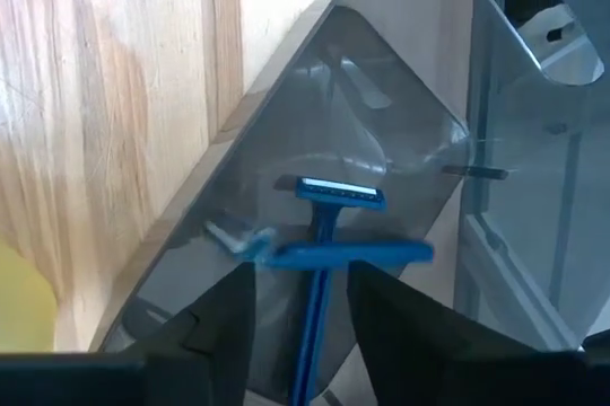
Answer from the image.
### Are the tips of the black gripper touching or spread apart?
Spread apart

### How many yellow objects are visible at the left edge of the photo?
One

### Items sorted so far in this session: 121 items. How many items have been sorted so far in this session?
A total of 121 items have been sorted so far.

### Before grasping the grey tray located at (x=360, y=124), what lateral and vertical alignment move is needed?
Right by 32 millimeters, up by 32 millimeters

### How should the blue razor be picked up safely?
It should be grasped by its handle, keeping clear of the blade.

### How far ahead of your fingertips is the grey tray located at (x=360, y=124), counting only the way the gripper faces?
84 millimeters

